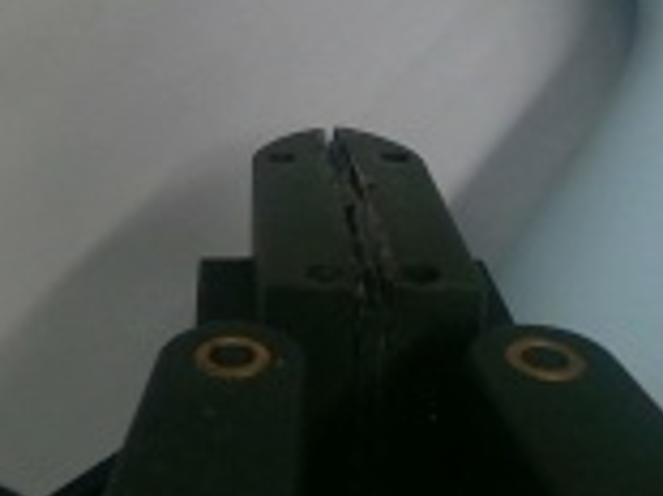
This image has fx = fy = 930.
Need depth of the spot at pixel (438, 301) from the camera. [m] 0.080
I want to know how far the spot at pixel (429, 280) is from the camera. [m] 0.082
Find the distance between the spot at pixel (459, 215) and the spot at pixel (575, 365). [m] 0.045
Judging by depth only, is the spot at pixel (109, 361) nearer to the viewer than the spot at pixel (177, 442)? nope
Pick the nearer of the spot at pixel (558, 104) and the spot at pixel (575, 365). spot at pixel (575, 365)
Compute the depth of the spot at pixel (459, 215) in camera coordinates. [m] 0.120
